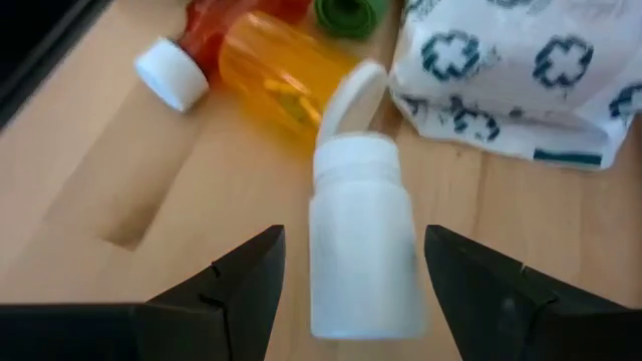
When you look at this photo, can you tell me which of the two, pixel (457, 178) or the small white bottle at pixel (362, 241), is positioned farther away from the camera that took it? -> pixel (457, 178)
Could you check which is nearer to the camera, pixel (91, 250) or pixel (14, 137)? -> pixel (91, 250)
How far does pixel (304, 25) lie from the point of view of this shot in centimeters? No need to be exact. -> 19 cm
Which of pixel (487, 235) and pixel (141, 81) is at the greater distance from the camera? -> pixel (141, 81)
